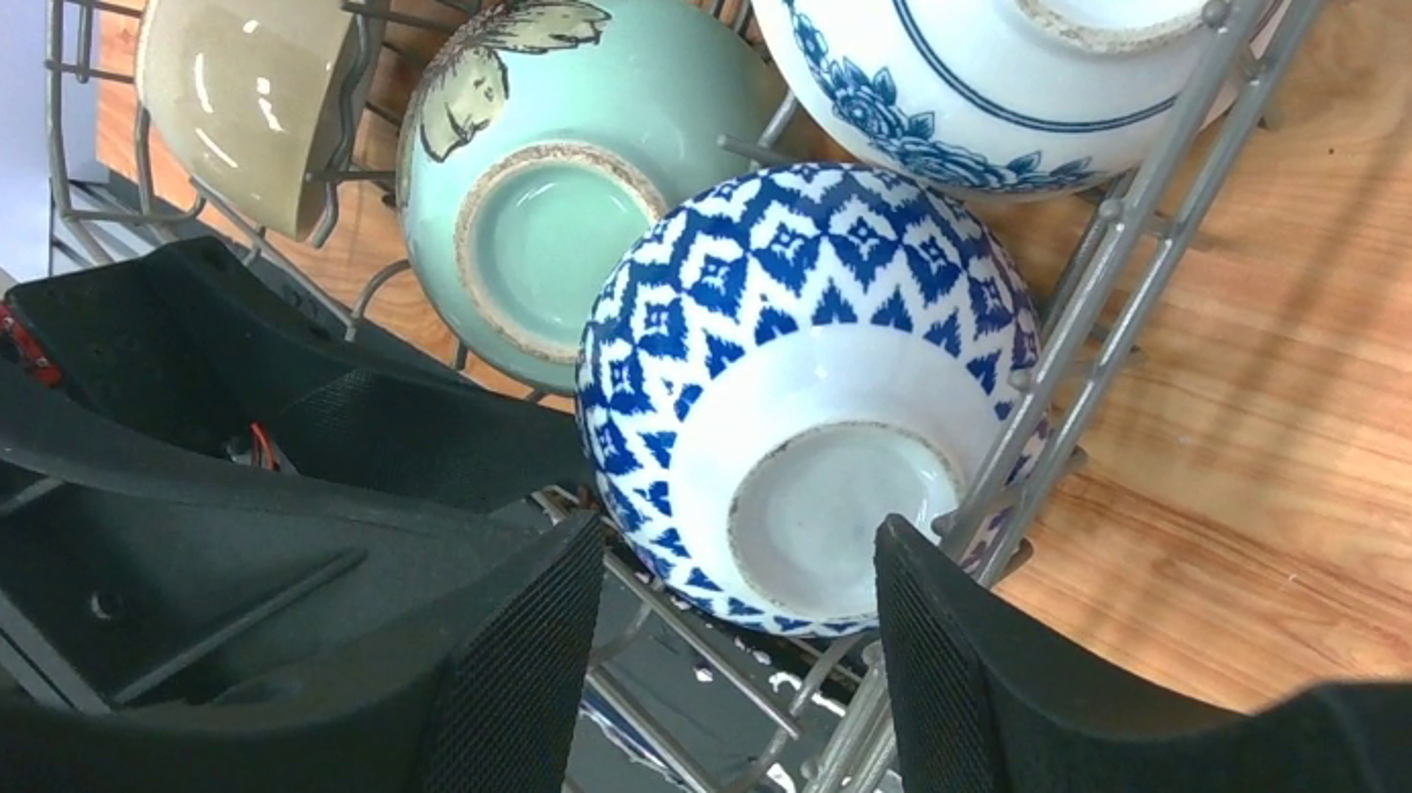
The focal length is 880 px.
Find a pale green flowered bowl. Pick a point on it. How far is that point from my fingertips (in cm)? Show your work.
Where the fingertips would meet: pixel (737, 531), depth: about 14.9 cm
Pale green flowered bowl: pixel (584, 92), depth: about 20.1 cm
Forward = object depth - fingertip depth = 20.1 - 14.9 = 5.2 cm
Right of the fingertips: about -3.7 cm
Down from the fingertips: about -9.4 cm
Total distance = sqrt(forward^2 + right^2 + down^2) = sqrt(5.2^2 + (-3.7)^2 + (-9.4)^2) = 11.4 cm
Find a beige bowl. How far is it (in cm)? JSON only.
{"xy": [247, 43], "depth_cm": 28.8}
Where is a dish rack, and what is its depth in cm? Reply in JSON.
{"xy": [847, 767], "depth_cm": 16.7}
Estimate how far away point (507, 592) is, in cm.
10.3
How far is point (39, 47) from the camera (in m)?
0.600
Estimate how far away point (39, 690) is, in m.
0.153
